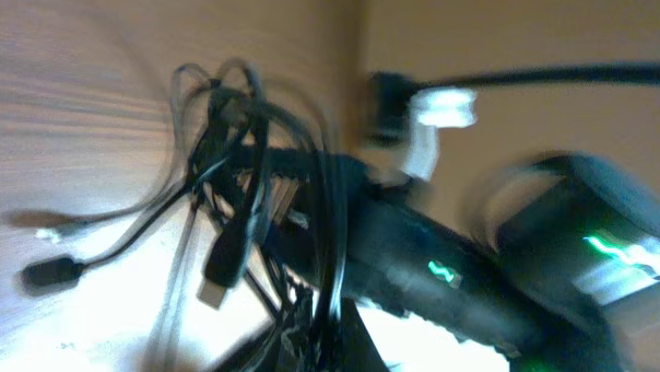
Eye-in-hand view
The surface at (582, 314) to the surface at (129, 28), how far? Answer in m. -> My estimate is 0.381 m.
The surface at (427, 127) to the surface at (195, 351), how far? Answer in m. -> My estimate is 0.401 m.
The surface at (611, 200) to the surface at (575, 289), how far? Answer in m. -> My estimate is 0.047 m.
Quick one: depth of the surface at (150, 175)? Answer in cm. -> Somewhere near 34.2 cm.
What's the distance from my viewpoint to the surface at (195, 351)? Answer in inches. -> I'd estimate 17.2 in.
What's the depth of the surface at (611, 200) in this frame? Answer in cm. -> Somewhere near 14.5 cm.
